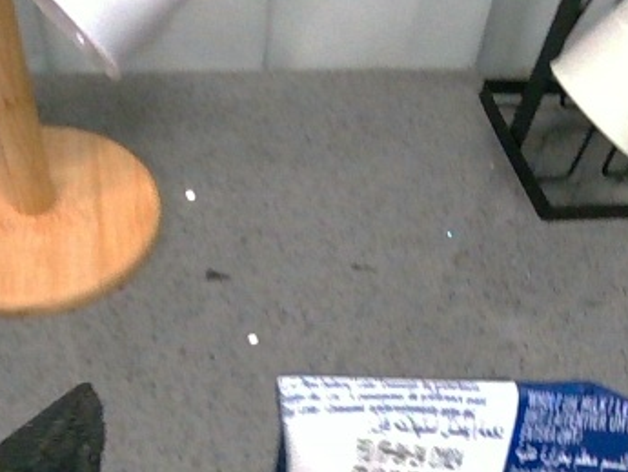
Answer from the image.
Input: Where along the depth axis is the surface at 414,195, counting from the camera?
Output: 45 cm
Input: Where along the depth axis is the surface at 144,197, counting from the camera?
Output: 40 cm
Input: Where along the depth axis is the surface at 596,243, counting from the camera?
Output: 44 cm
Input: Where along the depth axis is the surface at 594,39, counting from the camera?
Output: 40 cm
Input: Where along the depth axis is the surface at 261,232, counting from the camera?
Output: 41 cm
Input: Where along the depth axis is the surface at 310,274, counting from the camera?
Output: 40 cm
